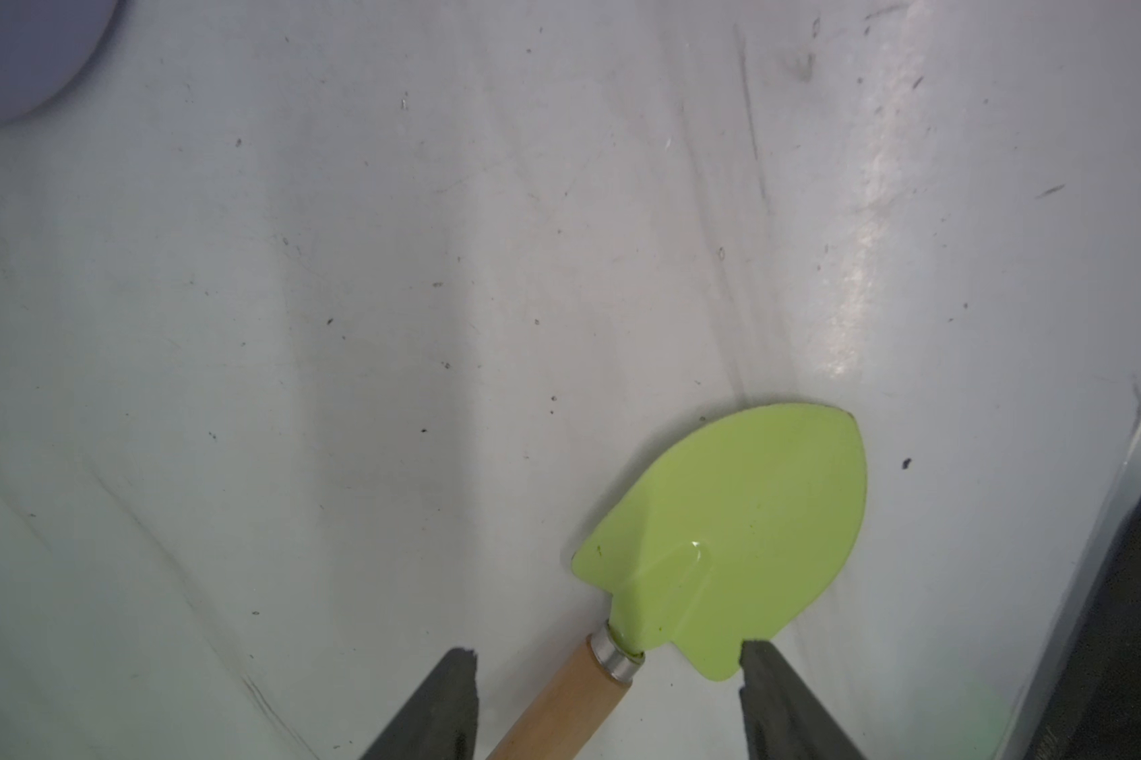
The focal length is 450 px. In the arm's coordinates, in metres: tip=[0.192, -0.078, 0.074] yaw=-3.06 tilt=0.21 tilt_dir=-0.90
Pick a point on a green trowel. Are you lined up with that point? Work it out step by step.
Green trowel: pixel (720, 546)
Going straight down, the gripper lands at: (602, 516)
Offset right in the image ≈ 0.038 m
Offset up in the image ≈ -0.008 m
Image right, in the arm's axes = (cos(yaw), sin(yaw)) = (cos(-3.06), sin(-3.06)) = (-0.997, -0.082)
Image up, in the arm's axes = (-sin(yaw), cos(yaw)) = (0.082, -0.997)
Move = offset right × image right + offset up × image up = 0.038 × (-0.997, -0.082) + (-0.008) × (0.082, -0.997) = (-0.039, 0.005) m
Goal = tip + move = (0.192, -0.078) + (-0.039, 0.005) = (0.153, -0.073) m
Distance to move = √((-0.039)² + 0.005²) = 0.039 m
Lined up (within 0.02 m)? 0.039 ≥ 0.02, so no
